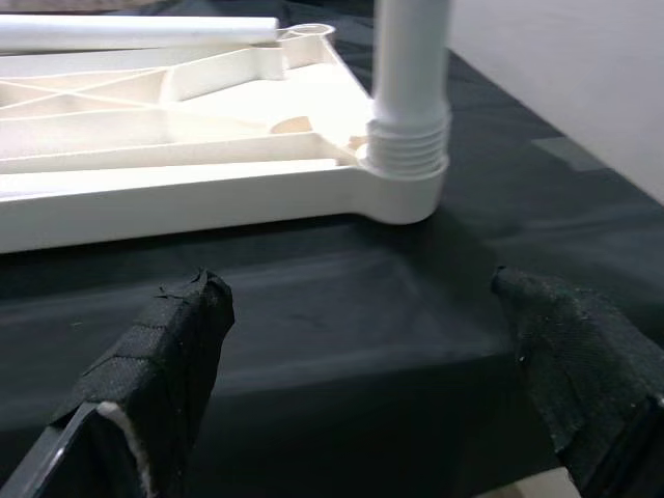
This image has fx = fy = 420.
1. Give me the range from the camera to the spot at pixel (x=449, y=311).
A) 11 cm
B) 19 cm
C) 32 cm
D) 55 cm
B
2. what is distance between the spot at pixel (x=20, y=353) and the spot at pixel (x=349, y=165)
A) 12 cm
B) 18 cm
B
3. What's the depth to the spot at pixel (x=168, y=332)?
A) 4 cm
B) 12 cm
C) 7 cm
C
4. For my depth test, please say which of the spot at pixel (x=97, y=462) and the spot at pixel (x=5, y=226) is the farther object.
A) the spot at pixel (x=5, y=226)
B) the spot at pixel (x=97, y=462)
A
5. What depth would a depth sensor at the camera report for the spot at pixel (x=349, y=165)?
A) 25 cm
B) 12 cm
C) 8 cm
D) 17 cm
A
6. how far between the spot at pixel (x=97, y=462) and the spot at pixel (x=544, y=28)
A) 114 cm
B) 30 cm
C) 58 cm
C
7. How far does the spot at pixel (x=449, y=311) sit from the spot at pixel (x=5, y=226)?
A) 14 cm
B) 9 cm
C) 22 cm
D) 6 cm
C
